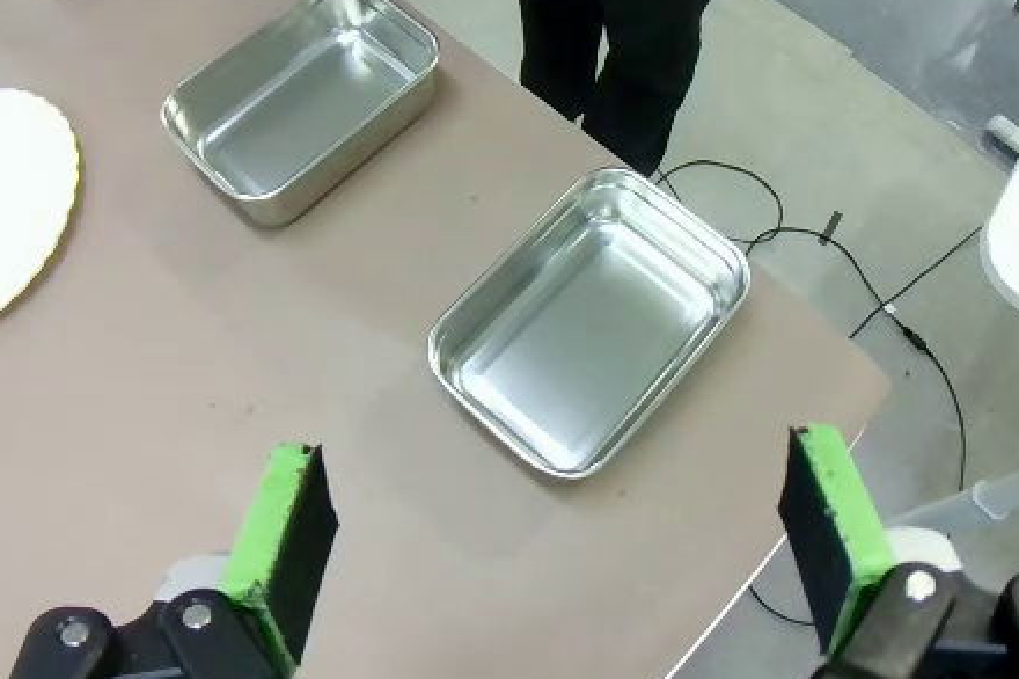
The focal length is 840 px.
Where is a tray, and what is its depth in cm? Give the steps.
Location: (582, 330)
Opposite edges: (490, 427), (686, 211)
Apparent size = √((686 − 490)² + (427 − 211)²) = 292 px
Real size ≈ 18.5 cm
Distance from the camera = focal length × real size ÷ apparent size = 840 × 18.5 ÷ 292 = 53.2 cm
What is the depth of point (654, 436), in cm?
50.8
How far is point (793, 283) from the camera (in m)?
1.542
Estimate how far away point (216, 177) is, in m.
0.545
